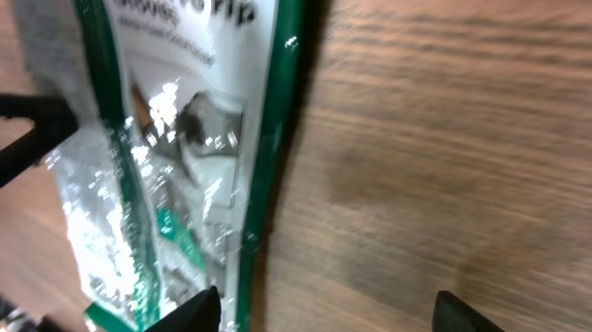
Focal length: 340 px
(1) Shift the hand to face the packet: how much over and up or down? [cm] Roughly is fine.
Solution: 7 cm to the left; 2 cm up.
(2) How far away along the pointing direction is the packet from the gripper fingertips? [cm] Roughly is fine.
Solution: 6 cm.
